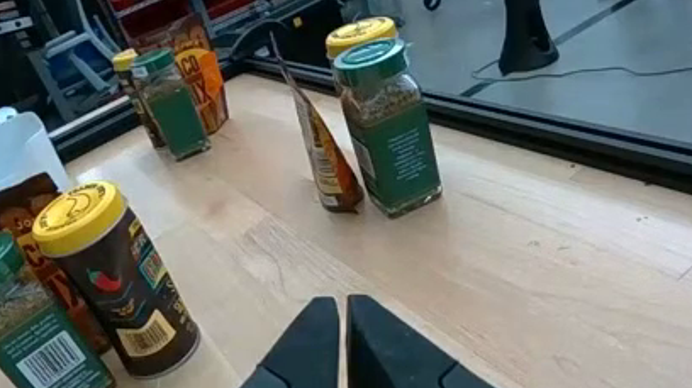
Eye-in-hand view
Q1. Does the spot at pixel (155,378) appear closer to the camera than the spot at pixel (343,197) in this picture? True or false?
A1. True.

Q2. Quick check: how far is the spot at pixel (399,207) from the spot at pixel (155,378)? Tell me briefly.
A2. Straight line: 0.189m.

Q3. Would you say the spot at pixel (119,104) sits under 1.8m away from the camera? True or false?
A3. True.

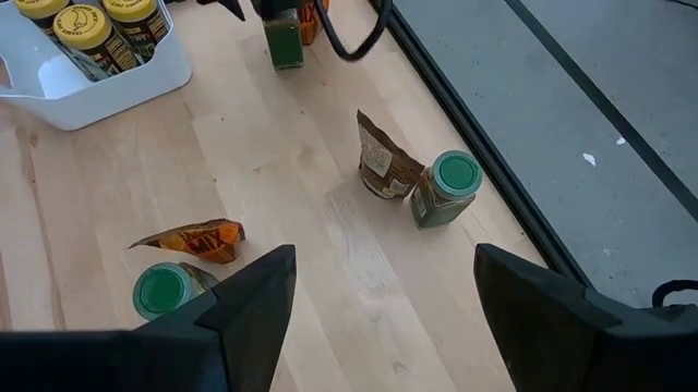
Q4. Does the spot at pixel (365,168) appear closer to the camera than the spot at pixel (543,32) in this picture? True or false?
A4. True.

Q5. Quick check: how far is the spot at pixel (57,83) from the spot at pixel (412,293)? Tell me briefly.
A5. Straight line: 0.522m.

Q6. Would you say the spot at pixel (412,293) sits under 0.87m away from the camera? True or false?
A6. True.

